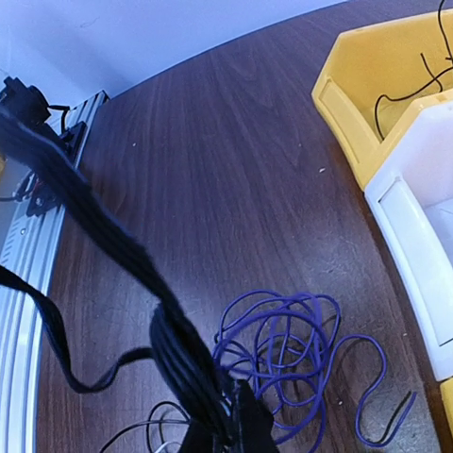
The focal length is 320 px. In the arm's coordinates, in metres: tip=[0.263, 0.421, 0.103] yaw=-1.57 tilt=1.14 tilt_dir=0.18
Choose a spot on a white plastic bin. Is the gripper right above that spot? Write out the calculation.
White plastic bin: at (441, 197)
Where the gripper would land: (284, 416)
Offset right in the image ≈ 0.129 m
Offset up in the image ≈ 0.113 m
Image right, in the arm's axes = (cos(yaw), sin(yaw)) = (cos(-1.57), sin(-1.57)) = (0.001, -1.000)
Image up, in the arm's axes = (-sin(yaw), cos(yaw)) = (1.000, 0.001)
Move = offset right × image right + offset up × image up = 0.129 × (0.001, -1.000) + 0.113 × (1.000, 0.001) = (0.113, -0.129) m
Target = tip + move = (0.263, 0.421) + (0.113, -0.129) = (0.376, 0.292) m
Distance to move = √(0.113² + (-0.129)²) = 0.171 m
Lined up (within 0.02 m)? 0.171 ≥ 0.02, so no
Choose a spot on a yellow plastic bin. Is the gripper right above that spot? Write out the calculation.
Yellow plastic bin: at (374, 60)
Where the gripper would land: (284, 416)
Offset right in the image ≈ 0.127 m
Offset up in the image ≈ 0.231 m
Image right, in the arm's axes = (cos(yaw), sin(yaw)) = (cos(-1.57), sin(-1.57)) = (0.001, -1.000)
Image up, in the arm's axes = (-sin(yaw), cos(yaw)) = (1.000, 0.001)
Move = offset right × image right + offset up × image up = 0.127 × (0.001, -1.000) + 0.231 × (1.000, 0.001) = (0.231, -0.127) m
Target = tip + move = (0.263, 0.421) + (0.231, -0.127) = (0.494, 0.294) m
Distance to move = √(0.231² + (-0.127)²) = 0.264 m
Lined up (within 0.02 m)? 0.264 ≥ 0.02, so no
